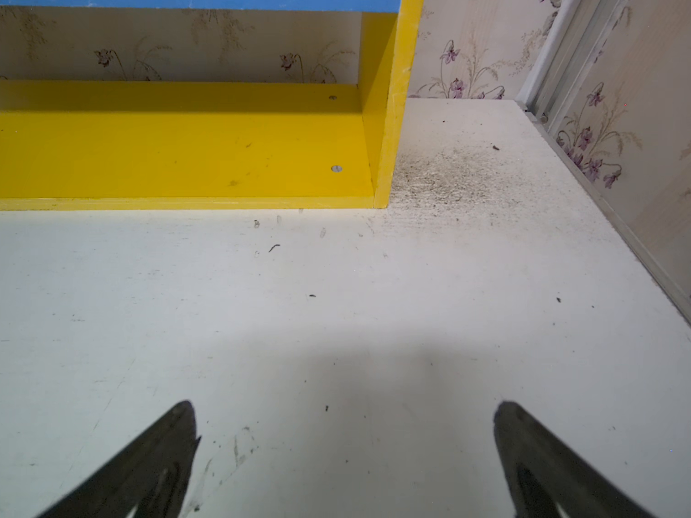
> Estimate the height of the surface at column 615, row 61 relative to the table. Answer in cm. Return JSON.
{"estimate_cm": 5.3}
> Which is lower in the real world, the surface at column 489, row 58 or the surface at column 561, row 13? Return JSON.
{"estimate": "surface at column 489, row 58"}
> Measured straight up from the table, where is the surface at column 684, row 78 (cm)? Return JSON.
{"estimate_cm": 6.9}
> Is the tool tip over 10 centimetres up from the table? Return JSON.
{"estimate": false}
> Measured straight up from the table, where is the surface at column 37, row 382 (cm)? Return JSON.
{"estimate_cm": 0.0}
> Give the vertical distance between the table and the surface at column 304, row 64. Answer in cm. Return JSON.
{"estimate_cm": 1.5}
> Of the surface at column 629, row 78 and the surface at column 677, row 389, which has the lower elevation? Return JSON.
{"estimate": "surface at column 677, row 389"}
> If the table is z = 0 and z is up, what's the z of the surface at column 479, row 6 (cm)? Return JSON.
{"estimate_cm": 7.9}
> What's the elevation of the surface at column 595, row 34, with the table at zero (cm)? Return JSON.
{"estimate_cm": 6.7}
